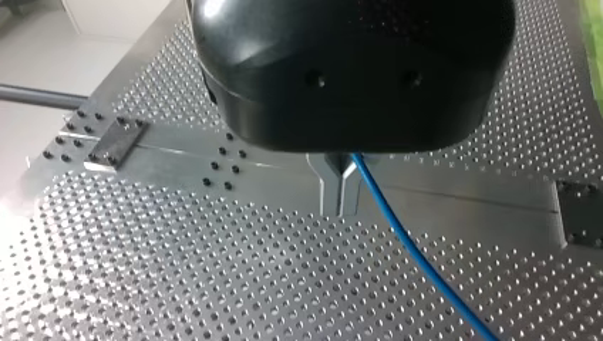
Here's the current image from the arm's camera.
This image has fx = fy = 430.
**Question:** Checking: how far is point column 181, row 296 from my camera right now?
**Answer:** 47.4 cm

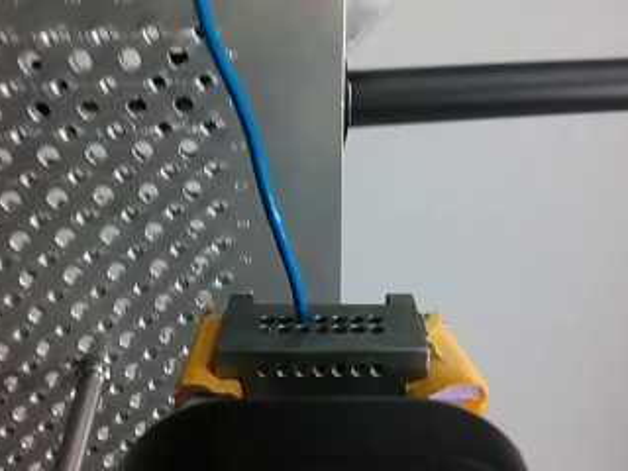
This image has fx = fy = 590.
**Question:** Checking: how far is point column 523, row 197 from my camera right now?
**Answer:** 100.6 cm

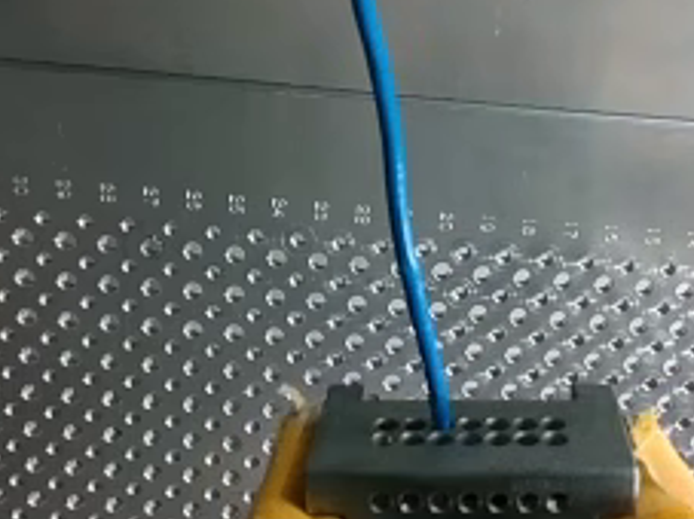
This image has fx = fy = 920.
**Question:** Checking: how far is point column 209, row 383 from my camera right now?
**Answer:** 47.2 cm

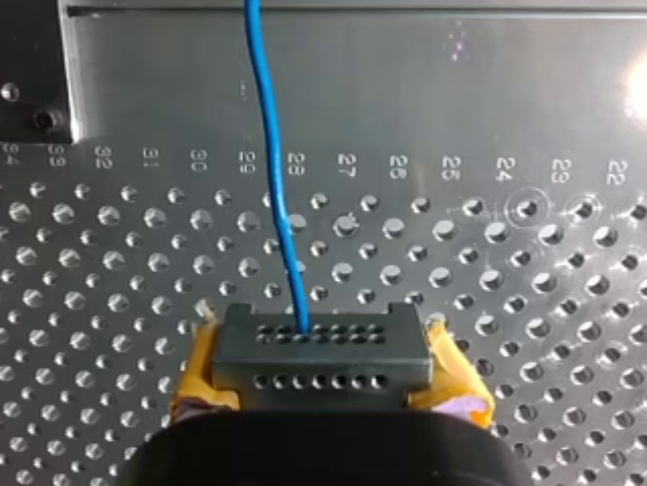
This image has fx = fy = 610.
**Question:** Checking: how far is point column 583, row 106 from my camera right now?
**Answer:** 22.5 cm

